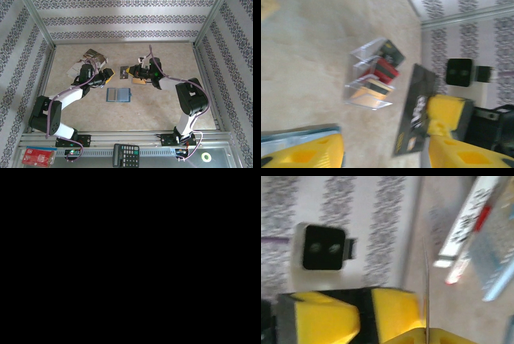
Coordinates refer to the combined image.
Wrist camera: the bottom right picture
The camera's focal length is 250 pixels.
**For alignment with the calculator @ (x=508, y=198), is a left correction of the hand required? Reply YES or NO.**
NO

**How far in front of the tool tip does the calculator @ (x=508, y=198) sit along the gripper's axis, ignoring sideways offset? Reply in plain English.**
Estimated 20.7 centimeters.

